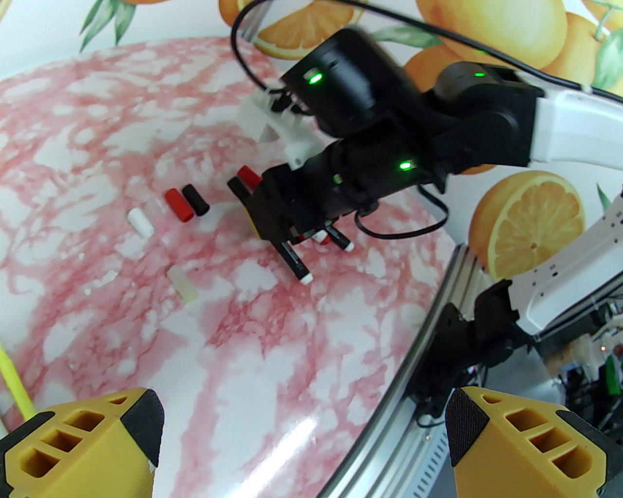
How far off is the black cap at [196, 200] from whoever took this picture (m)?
0.342 m

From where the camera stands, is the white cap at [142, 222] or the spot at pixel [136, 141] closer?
the white cap at [142, 222]

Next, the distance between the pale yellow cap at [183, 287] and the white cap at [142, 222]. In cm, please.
7.7 cm

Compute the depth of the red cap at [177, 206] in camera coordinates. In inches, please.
12.9 in

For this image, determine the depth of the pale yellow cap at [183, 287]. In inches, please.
11.4 in

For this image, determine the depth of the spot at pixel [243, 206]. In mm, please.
388 mm

